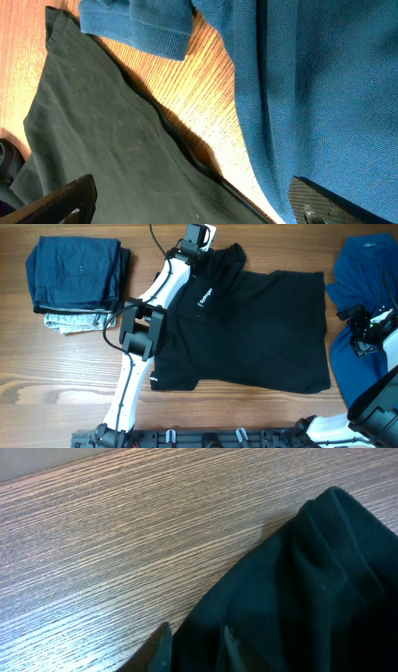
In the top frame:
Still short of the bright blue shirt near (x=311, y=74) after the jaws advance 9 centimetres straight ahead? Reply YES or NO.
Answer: NO
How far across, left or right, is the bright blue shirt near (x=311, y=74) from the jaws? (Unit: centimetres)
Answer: 6.8 centimetres right
